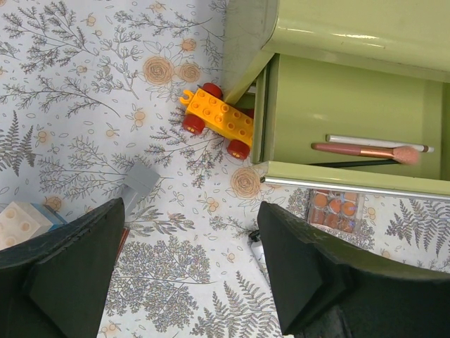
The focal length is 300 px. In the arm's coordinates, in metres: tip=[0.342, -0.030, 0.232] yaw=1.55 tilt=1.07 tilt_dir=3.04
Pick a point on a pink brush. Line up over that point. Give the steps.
Pink brush: pixel (404, 154)
Spot straight below the gripper: (163, 222)
Offset right in the picture ~ 0.253 m
Offset up in the picture ~ 0.071 m
Picture right, in the arm's axes = (cos(yaw), sin(yaw)) = (cos(1.55), sin(1.55)) = (0.021, 1.000)
Picture up, in the arm's axes = (-sin(yaw), cos(yaw)) = (-1.000, 0.021)
Move = offset right * picture right + offset up * picture up = 0.253 * (0.021, 1.000) + 0.071 * (-1.000, 0.021) = (-0.066, 0.254) m
Target = tip + move = (0.342, -0.030) + (-0.066, 0.254) = (0.276, 0.224) m
Length of the move = sqrt((-0.066)**2 + 0.254**2) = 0.262 m
Lined up before moving (within 0.02 m)? 0.262 >= 0.02, so no
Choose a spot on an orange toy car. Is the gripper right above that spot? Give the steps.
Orange toy car: pixel (210, 113)
Spot straight below the gripper: (163, 222)
Offset right in the picture ~ 0.050 m
Offset up in the picture ~ 0.127 m
Picture right, in the arm's axes = (cos(yaw), sin(yaw)) = (cos(1.55), sin(1.55)) = (0.021, 1.000)
Picture up, in the arm's axes = (-sin(yaw), cos(yaw)) = (-1.000, 0.021)
Move = offset right * picture right + offset up * picture up = 0.050 * (0.021, 1.000) + 0.127 * (-1.000, 0.021) = (-0.126, 0.053) m
Target = tip + move = (0.342, -0.030) + (-0.126, 0.053) = (0.216, 0.023) m
Length of the move = sqrt((-0.126)**2 + 0.053**2) = 0.137 m
Lined up (within 0.02 m)? 0.137 >= 0.02, so no
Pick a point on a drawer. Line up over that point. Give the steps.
Drawer: pixel (320, 98)
Spot straight below the gripper: (163, 222)
Offset right in the picture ~ 0.160 m
Offset up in the picture ~ 0.131 m
Picture right, in the arm's axes = (cos(yaw), sin(yaw)) = (cos(1.55), sin(1.55)) = (0.021, 1.000)
Picture up, in the arm's axes = (-sin(yaw), cos(yaw)) = (-1.000, 0.021)
Move = offset right * picture right + offset up * picture up = 0.160 * (0.021, 1.000) + 0.131 * (-1.000, 0.021) = (-0.128, 0.163) m
Target = tip + move = (0.342, -0.030) + (-0.128, 0.163) = (0.214, 0.133) m
Length of the move = sqrt((-0.128)**2 + 0.163**2) = 0.207 m
Lined up before moving (within 0.02 m)? 0.207 >= 0.02, so no
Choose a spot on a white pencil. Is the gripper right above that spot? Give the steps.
White pencil: pixel (338, 139)
Spot straight below the gripper: (163, 222)
Offset right in the picture ~ 0.177 m
Offset up in the picture ~ 0.086 m
Picture right, in the arm's axes = (cos(yaw), sin(yaw)) = (cos(1.55), sin(1.55)) = (0.021, 1.000)
Picture up, in the arm's axes = (-sin(yaw), cos(yaw)) = (-1.000, 0.021)
Move = offset right * picture right + offset up * picture up = 0.177 * (0.021, 1.000) + 0.086 * (-1.000, 0.021) = (-0.082, 0.179) m
Target = tip + move = (0.342, -0.030) + (-0.082, 0.179) = (0.260, 0.149) m
Length of the move = sqrt((-0.082)**2 + 0.179**2) = 0.197 m
Lined up (within 0.02 m)? 0.197 >= 0.02, so no
